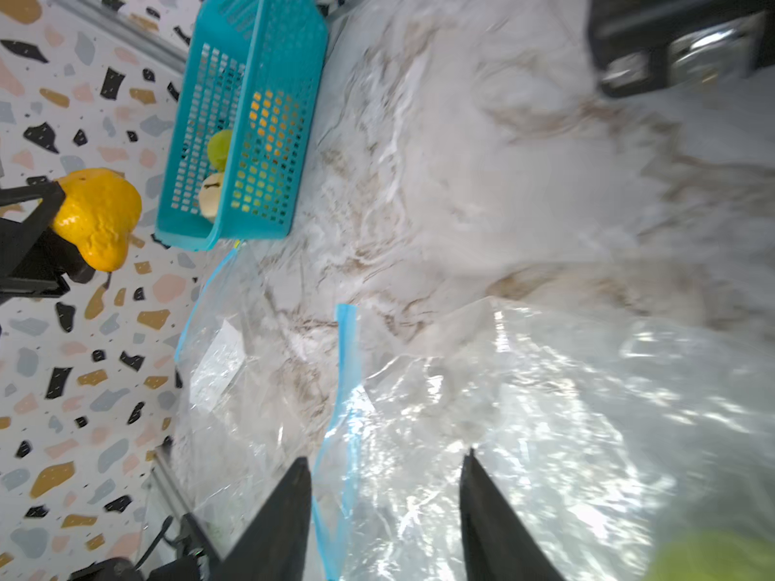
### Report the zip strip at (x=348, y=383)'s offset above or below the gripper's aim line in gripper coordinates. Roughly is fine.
down: 14 cm

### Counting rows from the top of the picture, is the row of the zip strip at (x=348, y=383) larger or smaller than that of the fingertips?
smaller

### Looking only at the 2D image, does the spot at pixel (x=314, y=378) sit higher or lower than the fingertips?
higher

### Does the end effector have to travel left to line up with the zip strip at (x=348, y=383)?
yes

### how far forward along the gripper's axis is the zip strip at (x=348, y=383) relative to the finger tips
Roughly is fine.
20 cm

